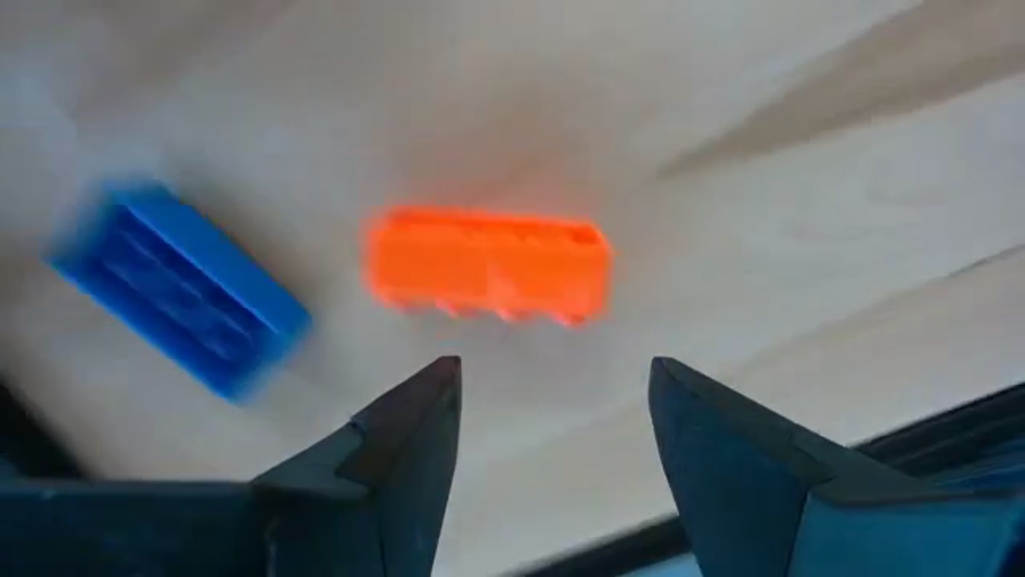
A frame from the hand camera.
Which way, left or right, should the blue block @ (178, 292) be dragged across the image to reach the red block @ (489, 265)?
Answer:
right
The blue block @ (178, 292) narrower than 6 centimetres?
Answer:
Yep
